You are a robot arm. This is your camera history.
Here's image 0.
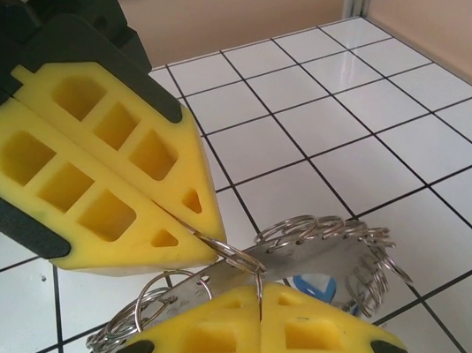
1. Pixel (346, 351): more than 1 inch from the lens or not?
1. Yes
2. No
1
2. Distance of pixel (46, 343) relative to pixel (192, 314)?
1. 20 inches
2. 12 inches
2
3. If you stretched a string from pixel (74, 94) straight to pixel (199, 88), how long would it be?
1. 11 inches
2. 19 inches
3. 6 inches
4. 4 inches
2
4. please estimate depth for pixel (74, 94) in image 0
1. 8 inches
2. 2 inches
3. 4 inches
3
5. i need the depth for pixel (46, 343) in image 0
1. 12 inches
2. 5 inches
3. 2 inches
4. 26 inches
1
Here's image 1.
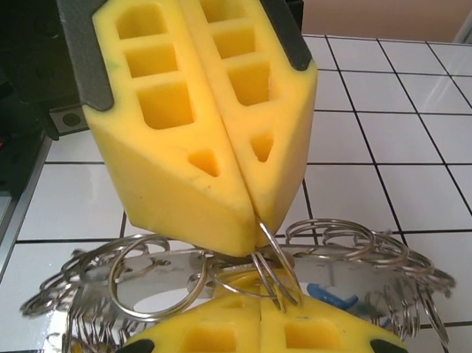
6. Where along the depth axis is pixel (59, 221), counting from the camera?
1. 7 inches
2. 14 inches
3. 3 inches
2
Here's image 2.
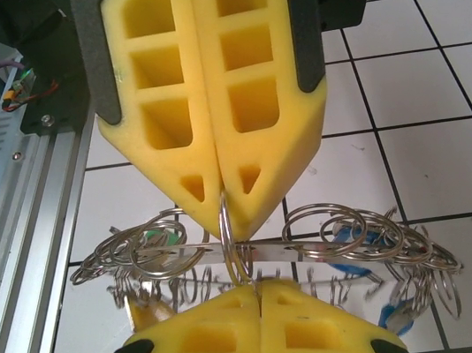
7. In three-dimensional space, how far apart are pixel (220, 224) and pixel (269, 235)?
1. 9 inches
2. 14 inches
1
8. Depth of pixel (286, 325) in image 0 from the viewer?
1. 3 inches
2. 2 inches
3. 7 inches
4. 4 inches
1
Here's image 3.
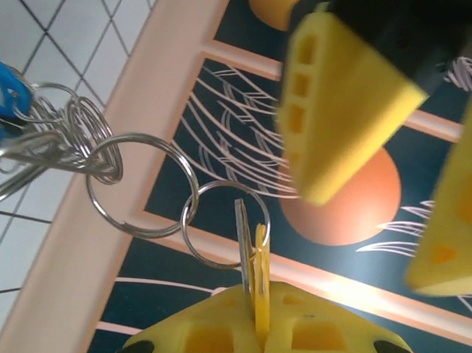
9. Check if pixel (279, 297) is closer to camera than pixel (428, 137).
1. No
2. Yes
2
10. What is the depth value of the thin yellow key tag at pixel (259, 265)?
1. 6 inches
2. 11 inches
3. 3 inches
3
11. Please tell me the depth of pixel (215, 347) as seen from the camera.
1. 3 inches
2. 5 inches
1
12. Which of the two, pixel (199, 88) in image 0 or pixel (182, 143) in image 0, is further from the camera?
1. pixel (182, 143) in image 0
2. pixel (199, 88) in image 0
2
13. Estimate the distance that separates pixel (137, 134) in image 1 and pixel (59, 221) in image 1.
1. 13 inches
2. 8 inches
1
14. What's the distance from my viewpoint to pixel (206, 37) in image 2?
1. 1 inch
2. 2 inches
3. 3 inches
3
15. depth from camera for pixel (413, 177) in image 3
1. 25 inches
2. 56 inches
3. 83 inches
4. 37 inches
1
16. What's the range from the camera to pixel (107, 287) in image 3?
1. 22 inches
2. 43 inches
1
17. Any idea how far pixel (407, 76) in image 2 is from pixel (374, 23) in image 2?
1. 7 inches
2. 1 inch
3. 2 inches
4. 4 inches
4
